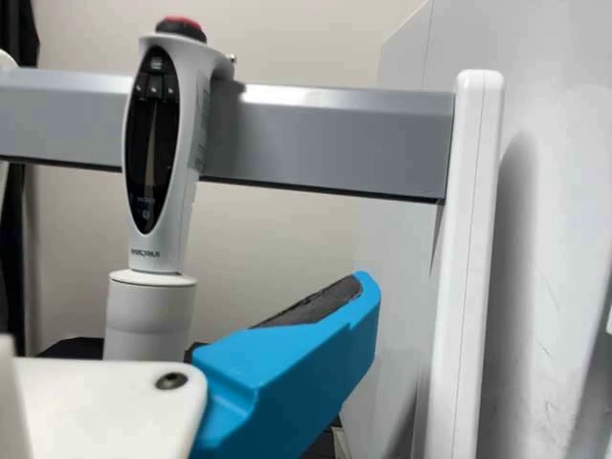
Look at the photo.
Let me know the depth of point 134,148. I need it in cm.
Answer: Roughly 17.8 cm
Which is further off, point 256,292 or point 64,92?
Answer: Point 256,292
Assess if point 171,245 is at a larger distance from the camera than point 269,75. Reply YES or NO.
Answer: NO
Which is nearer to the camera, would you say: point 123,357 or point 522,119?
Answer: Point 123,357
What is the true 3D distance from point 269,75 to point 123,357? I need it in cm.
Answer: Roughly 77.3 cm
